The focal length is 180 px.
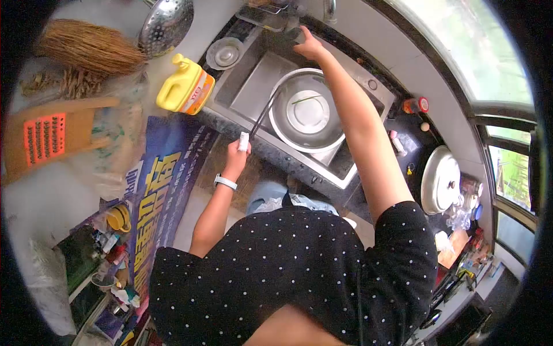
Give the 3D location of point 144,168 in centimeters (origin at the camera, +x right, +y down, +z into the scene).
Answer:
(-46.7, -1.4, 52.0)

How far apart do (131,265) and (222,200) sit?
2.575 feet

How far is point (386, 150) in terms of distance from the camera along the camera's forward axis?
23.1cm

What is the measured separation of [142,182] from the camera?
1.795 ft

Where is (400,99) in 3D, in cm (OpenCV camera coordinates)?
(51.6, -29.3, 53.5)

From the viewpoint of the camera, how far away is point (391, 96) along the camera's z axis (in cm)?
53.8

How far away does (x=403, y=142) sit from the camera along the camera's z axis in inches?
22.83

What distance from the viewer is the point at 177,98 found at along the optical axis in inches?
14.84

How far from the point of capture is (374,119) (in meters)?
0.252

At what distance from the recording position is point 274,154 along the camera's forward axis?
0.600 m

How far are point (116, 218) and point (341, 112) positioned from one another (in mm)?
785

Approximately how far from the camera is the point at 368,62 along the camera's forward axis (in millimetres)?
495

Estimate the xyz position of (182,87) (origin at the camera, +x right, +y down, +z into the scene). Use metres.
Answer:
(-0.229, -0.216, 0.372)

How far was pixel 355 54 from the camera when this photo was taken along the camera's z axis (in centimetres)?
50.0
